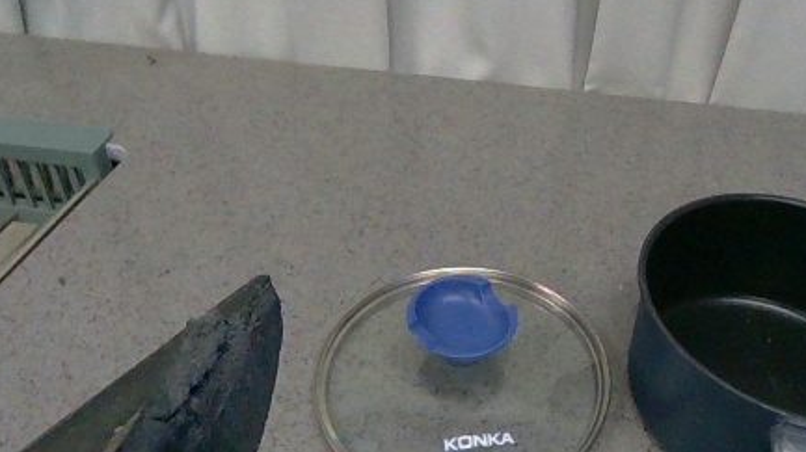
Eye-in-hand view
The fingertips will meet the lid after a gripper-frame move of 39 mm to the left, 252 mm down and 222 mm forward.
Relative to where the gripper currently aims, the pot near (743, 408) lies 90 mm to the right and 187 mm down.
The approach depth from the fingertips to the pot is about 150 mm.
